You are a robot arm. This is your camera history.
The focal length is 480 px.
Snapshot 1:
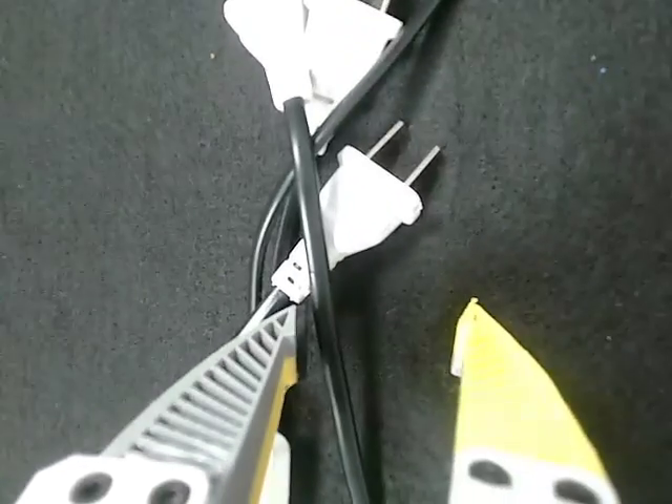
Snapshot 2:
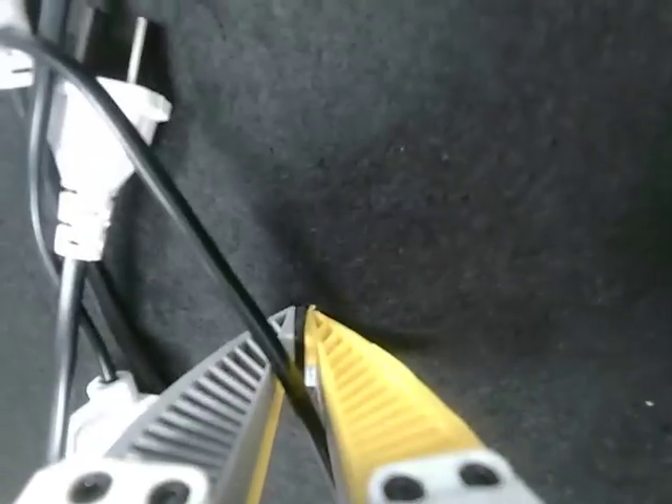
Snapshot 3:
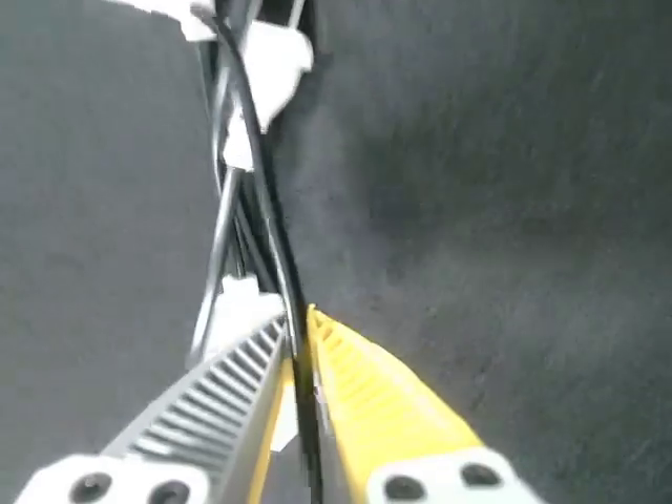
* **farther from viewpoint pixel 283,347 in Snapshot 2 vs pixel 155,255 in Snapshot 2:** pixel 155,255 in Snapshot 2
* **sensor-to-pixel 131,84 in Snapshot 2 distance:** 10.8 cm
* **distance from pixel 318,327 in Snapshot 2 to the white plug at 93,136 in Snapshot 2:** 6.9 cm
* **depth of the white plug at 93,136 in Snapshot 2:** 10.9 cm
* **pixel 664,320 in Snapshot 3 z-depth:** 13.2 cm
